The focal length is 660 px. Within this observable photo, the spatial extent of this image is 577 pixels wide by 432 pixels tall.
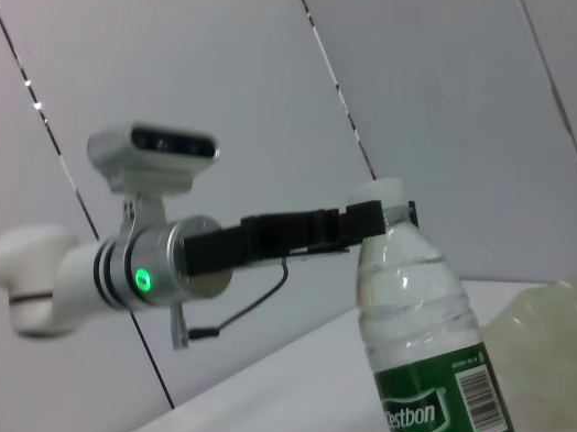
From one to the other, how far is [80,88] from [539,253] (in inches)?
23.26

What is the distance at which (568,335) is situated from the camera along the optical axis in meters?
0.543

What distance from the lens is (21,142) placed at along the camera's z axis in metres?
0.828

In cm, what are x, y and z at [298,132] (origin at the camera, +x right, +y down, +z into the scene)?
(1.5, -12.1, 95.7)

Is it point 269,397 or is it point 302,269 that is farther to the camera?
point 302,269

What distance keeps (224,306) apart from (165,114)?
0.271 m

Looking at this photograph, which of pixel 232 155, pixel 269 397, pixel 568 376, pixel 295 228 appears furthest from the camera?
pixel 232 155

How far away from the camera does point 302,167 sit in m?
0.959

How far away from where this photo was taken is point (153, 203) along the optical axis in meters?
0.495

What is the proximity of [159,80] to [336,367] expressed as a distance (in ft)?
1.431

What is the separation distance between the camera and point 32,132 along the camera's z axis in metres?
0.832

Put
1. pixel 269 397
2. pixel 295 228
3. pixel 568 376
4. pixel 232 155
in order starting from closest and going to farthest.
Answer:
pixel 295 228
pixel 568 376
pixel 269 397
pixel 232 155

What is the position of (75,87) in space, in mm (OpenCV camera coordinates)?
(-268, -163, 851)

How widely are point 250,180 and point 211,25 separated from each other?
0.218 metres

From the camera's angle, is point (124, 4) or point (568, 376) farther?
point (124, 4)

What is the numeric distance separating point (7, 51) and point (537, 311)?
26.41 inches

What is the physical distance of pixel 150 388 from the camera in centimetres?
87.9

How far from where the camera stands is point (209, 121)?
912 millimetres

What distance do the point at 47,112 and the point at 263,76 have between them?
0.289m

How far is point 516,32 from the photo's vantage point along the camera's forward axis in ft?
2.110

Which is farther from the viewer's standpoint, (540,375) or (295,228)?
(540,375)

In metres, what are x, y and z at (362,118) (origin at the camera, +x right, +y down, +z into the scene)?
(0.107, -0.141, 0.950)

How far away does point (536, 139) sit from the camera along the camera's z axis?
2.227 feet
